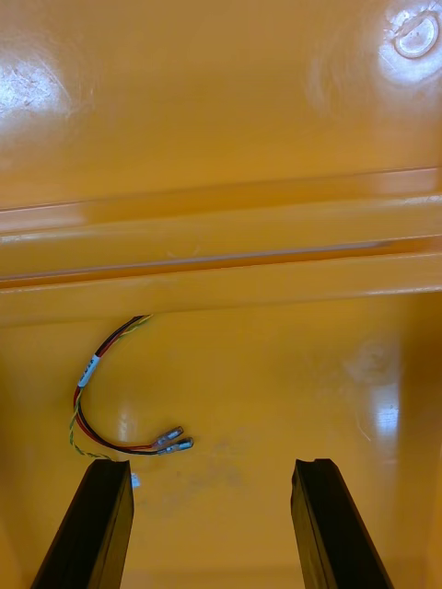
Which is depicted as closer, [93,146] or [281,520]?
[93,146]

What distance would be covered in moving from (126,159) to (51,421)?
16.3 cm

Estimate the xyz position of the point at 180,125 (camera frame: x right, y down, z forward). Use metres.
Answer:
(-0.015, -0.079, 0.169)

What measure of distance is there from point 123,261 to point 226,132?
0.087 meters

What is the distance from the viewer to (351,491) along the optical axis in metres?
0.240

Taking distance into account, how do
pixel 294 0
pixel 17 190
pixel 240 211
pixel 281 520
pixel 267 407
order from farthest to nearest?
1. pixel 281 520
2. pixel 267 407
3. pixel 17 190
4. pixel 294 0
5. pixel 240 211

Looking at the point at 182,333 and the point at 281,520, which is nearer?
the point at 182,333

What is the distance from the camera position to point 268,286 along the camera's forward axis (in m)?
0.126

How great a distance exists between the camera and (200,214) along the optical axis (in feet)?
0.393

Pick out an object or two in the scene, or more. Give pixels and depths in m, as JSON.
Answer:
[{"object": "yellow bin", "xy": [222, 138], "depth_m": 0.171}, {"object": "white tag", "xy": [89, 371], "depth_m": 0.206}]

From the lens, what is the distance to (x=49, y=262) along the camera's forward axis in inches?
4.93

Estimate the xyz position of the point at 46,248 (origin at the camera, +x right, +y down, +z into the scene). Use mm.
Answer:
(-57, -15, 124)

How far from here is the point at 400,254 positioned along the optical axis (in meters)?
0.122

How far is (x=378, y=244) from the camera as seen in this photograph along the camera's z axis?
12.3 centimetres

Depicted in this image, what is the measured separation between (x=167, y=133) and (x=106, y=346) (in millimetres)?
116

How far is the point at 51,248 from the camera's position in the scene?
124 millimetres

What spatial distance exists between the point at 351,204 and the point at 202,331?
11.1 centimetres

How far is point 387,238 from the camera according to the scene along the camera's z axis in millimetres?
121
